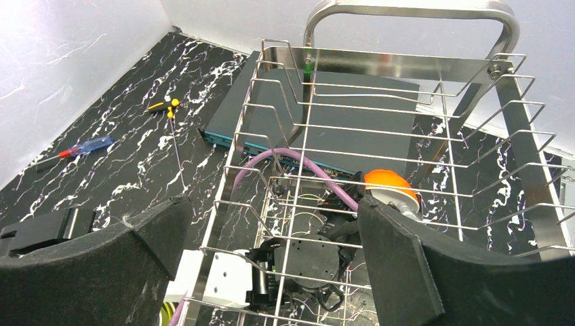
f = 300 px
sideways offset the rack at column 484, row 75 vs gripper
Answer in centimeters. Reply in plain English.
Should be 20.7 cm to the right.

how far forward must the claw go to be level with the rack at column 484, row 75
Answer in centimeters. Reply in plain English.
Approximately 17.2 cm.

